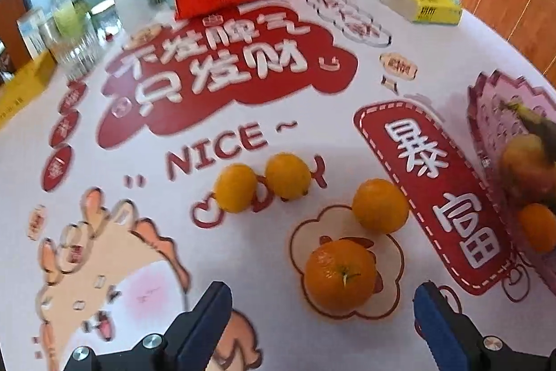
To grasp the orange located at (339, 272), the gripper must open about 43 mm.
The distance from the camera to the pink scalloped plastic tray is 237 mm.
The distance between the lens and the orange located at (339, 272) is 154 mm.
